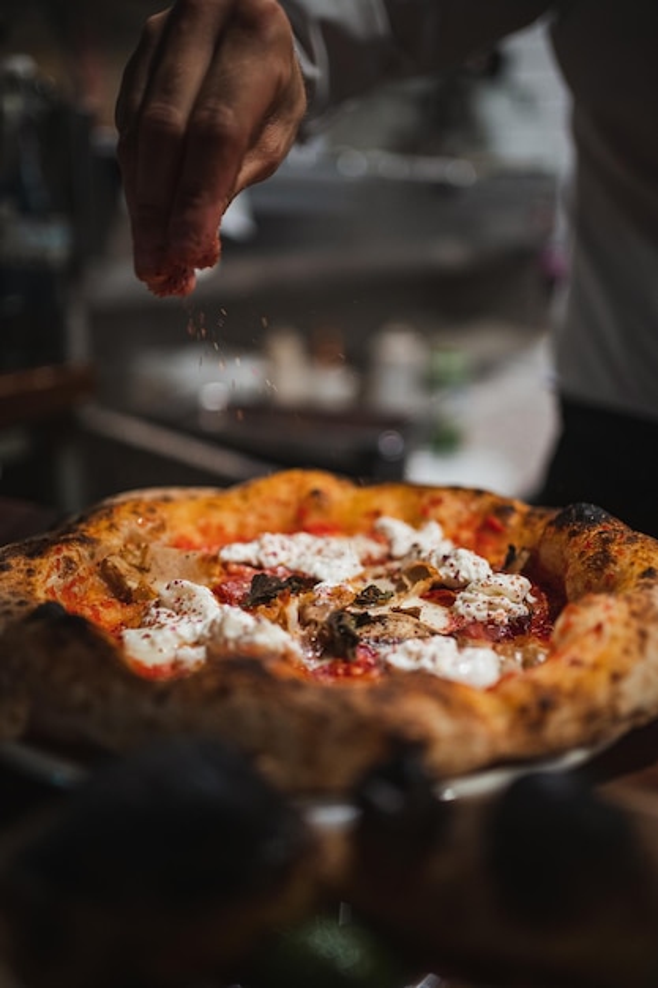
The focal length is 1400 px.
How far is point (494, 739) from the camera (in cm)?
53.9
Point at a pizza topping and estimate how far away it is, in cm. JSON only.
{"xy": [198, 630], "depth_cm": 61.3}
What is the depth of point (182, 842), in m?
0.461
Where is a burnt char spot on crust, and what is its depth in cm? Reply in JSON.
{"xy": [57, 616], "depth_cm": 58.7}
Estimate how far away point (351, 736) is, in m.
0.517
